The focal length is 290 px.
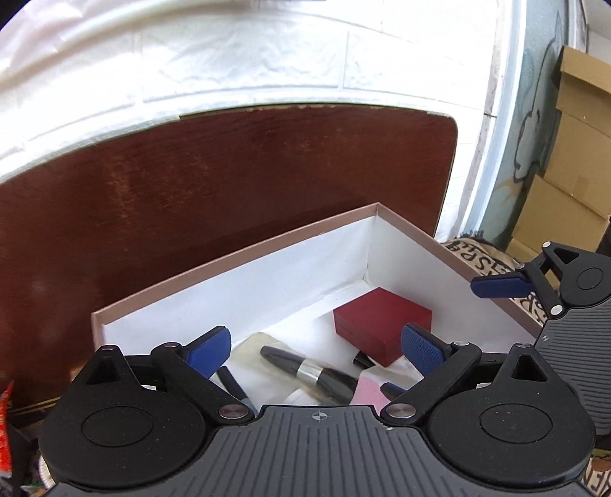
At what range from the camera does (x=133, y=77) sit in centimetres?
15.1

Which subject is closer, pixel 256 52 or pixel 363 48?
pixel 256 52

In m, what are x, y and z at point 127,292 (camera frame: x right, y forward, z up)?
(-0.147, 0.200, -0.034)

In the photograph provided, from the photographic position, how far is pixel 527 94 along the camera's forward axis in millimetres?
505

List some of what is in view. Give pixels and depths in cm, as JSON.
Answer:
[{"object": "pink-rimmed box", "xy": [229, 257], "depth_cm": 22.5}, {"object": "black brush", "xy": [306, 368], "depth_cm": 24.5}]

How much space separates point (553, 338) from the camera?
0.316 feet

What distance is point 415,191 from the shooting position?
13.71 inches

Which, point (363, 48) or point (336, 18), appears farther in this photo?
point (363, 48)

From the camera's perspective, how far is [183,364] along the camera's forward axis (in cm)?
8.1

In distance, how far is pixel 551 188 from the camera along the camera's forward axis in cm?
71.4

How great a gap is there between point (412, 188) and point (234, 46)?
0.264 m

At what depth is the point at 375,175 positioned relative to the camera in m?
0.294

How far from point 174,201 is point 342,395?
210 millimetres

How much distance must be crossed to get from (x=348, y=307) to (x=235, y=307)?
0.119 meters

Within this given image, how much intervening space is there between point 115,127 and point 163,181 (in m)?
0.062

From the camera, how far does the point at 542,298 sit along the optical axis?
4.88 inches

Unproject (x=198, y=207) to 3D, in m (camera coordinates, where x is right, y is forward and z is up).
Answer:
(-0.081, 0.205, 0.032)
